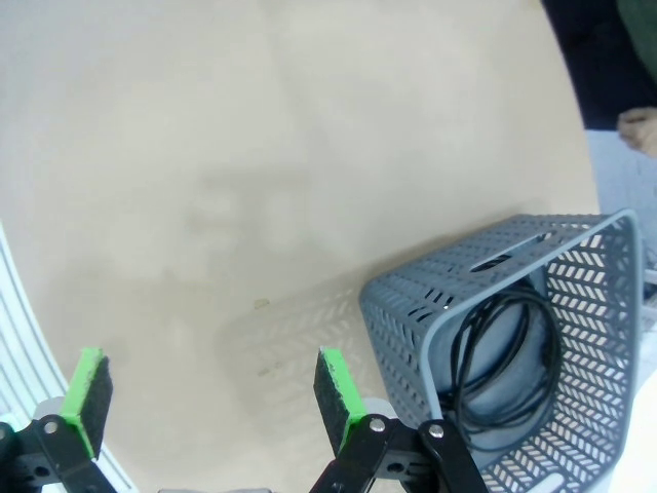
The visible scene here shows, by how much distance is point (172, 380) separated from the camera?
0.908 feet

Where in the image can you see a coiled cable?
[459, 364]

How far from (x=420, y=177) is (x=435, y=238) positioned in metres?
0.048

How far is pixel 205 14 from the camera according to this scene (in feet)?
0.788

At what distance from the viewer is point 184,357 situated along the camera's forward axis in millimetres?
277

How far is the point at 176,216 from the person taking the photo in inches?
10.26

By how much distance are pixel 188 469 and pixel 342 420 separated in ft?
0.899

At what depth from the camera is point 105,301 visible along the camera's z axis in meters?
0.251

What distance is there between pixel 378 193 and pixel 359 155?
0.033 metres

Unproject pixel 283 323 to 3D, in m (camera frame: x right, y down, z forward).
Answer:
(-0.031, 0.052, 0.296)

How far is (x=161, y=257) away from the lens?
261 millimetres

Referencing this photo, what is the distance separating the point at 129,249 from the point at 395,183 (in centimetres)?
20.6

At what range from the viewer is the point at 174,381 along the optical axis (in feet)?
0.908

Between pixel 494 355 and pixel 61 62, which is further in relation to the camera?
pixel 494 355

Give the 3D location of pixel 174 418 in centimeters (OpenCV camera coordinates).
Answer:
(-12.6, 13.6, 28.1)

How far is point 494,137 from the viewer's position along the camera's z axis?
0.265 meters
